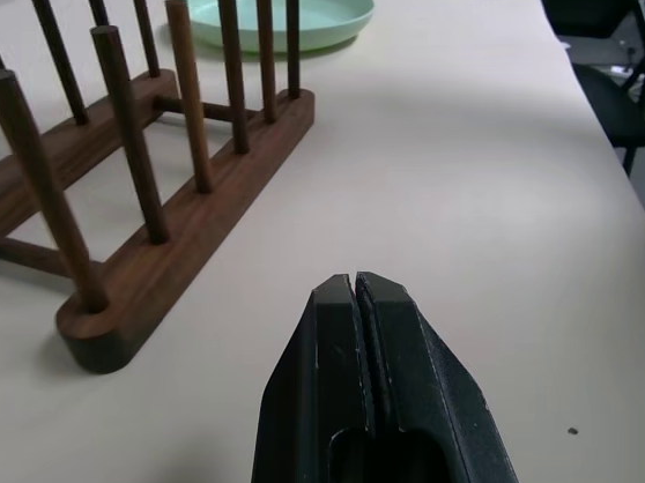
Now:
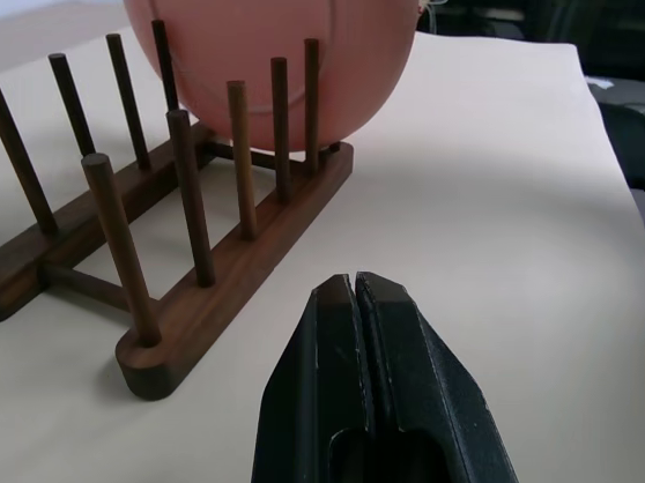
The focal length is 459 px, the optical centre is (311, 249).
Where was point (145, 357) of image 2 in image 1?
[91, 325]
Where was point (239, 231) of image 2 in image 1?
[194, 184]
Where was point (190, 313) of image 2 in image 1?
[140, 274]
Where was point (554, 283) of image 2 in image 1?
[534, 223]
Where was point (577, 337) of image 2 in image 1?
[563, 276]
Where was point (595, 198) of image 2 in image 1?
[569, 137]
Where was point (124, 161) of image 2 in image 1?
[58, 118]
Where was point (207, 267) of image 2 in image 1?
[159, 223]
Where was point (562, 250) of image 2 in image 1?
[540, 190]
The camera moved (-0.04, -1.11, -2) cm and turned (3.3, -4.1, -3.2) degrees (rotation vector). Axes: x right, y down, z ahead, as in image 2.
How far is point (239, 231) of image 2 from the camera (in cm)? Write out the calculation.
In image 1: (194, 184)
Lens distortion: small
Without the rotation = (194, 184) rotated by (-3.3, 4.1, 3.2) degrees = (232, 206)
Shift in y = 206 - 231 = -25 px
Pixels from centre = 206 - 249 = -43 px
Depth = (focal length * move down - pixels from centre * move ahead) / shift = (459 * (-1.11) - (-43) * (-2)) / (-25) = (-509.49 - 86) / (-25) = -595.49 / (-25) = 23.8 cm
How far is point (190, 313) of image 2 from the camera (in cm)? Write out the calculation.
In image 1: (140, 274)
Lens distortion: small
Without the rotation = (140, 274) rotated by (-3.3, 4.1, 3.2) degrees = (174, 291)
Shift in y = 291 - 313 = -22 px
Pixels from centre = 291 - 249 = 42 px
Depth = (focal length * move down - pixels from centre * move ahead) / shift = (459 * (-1.11) - 42 * (-2)) / (-22) = (-509.49 - (-84)) / (-22) = -425.49 / (-22) = 19.3 cm
